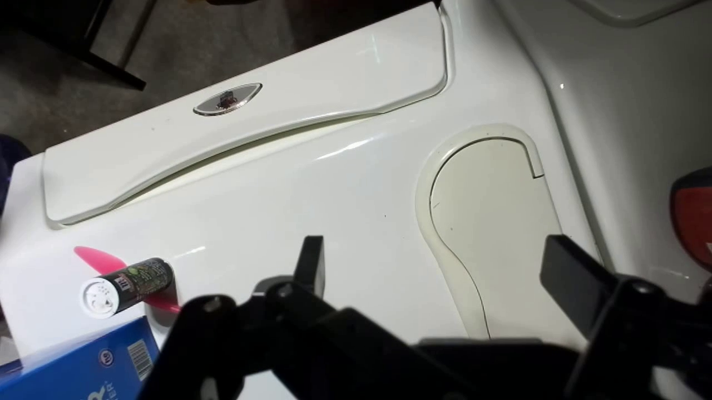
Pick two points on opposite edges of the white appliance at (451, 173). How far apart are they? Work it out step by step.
Physical span ≈ 82.6 cm
Edge pixels: (11, 181), (689, 170)
Span in the image = √((689 - 11)² + (181 - 170)²) = 678 px
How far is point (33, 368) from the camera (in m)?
0.352
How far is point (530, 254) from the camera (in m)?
0.415
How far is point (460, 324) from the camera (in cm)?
43.3
